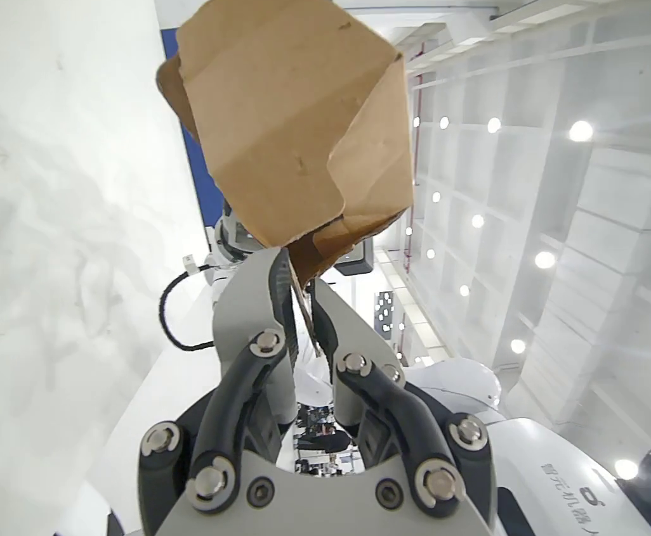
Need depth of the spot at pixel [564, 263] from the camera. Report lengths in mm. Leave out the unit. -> 5018
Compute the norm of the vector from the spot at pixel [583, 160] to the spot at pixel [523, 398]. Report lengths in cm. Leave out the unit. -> 449.9
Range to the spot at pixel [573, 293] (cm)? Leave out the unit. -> 488.0
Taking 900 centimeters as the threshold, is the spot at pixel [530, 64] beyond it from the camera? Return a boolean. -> false
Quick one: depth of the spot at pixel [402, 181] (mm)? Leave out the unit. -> 144
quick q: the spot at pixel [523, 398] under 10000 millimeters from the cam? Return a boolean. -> true
